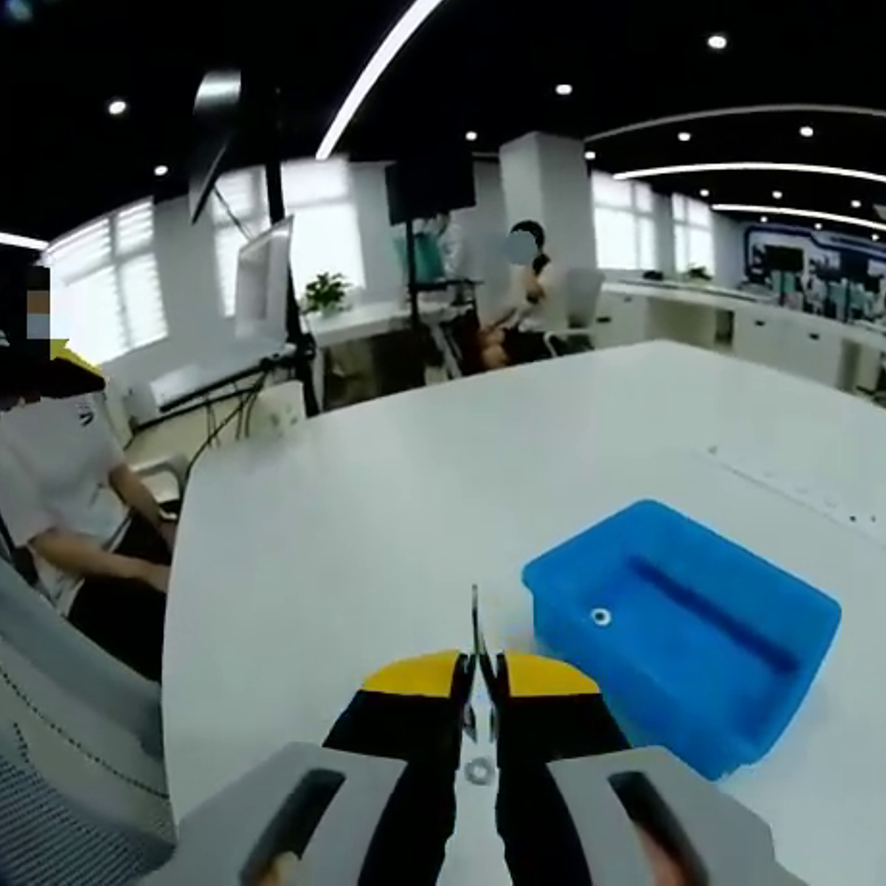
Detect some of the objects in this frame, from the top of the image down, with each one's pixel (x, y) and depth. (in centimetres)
- computer monitor: [438, 180]; 147.9 cm
- computer monitor: [775, 259]; 361.7 cm
- computer monitor: [262, 270]; 64.7 cm
- gray mesh chair: [584, 286]; 205.9 cm
- green potted plant: [326, 293]; 268.3 cm
- white cabinet: [621, 320]; 298.9 cm
- white cabinet: [757, 338]; 203.4 cm
- blue plastic bin: [703, 650]; 20.2 cm
- small metal nut: [478, 771]; 15.8 cm

